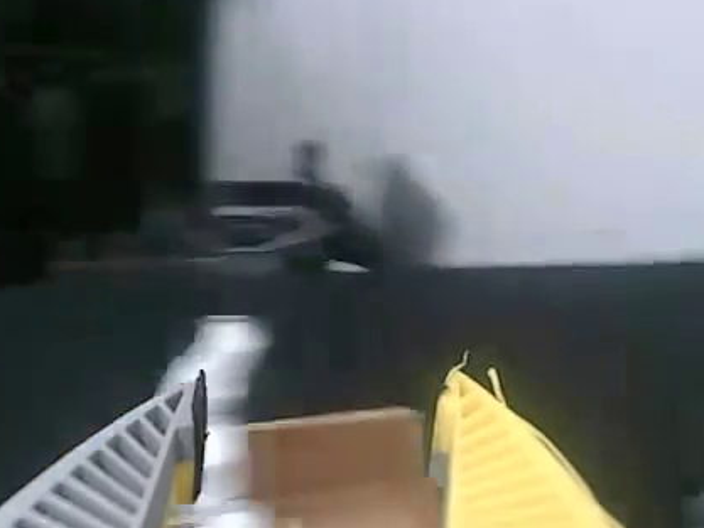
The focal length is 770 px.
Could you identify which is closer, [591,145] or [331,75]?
[591,145]

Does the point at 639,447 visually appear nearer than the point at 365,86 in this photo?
Yes

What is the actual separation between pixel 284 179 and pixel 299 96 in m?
0.27

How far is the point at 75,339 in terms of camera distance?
0.47 metres

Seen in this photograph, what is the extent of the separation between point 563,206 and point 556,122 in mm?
124

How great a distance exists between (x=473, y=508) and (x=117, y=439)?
49mm

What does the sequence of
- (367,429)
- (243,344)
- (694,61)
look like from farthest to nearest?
(694,61) → (243,344) → (367,429)

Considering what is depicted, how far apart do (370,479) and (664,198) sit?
712 mm

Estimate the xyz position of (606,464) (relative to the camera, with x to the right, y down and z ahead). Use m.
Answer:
(0.153, 0.121, 0.483)

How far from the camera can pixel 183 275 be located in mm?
545

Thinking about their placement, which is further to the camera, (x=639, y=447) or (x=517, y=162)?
(x=517, y=162)

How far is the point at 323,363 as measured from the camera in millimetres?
505

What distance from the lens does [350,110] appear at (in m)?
1.86

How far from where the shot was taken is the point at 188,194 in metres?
2.29

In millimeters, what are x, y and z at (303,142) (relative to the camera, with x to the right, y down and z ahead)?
(-138, -344, 2161)

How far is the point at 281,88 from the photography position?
2.11 meters

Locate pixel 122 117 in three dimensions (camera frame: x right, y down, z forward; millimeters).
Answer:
(-634, -406, 2070)

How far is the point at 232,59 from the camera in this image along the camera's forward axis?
212.8 cm

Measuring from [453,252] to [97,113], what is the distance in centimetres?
109.9

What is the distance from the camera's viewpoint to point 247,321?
1.709 feet

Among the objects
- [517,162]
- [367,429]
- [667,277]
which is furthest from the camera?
[517,162]

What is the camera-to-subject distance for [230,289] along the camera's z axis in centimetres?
54.6

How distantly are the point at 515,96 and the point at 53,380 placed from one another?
0.97 metres
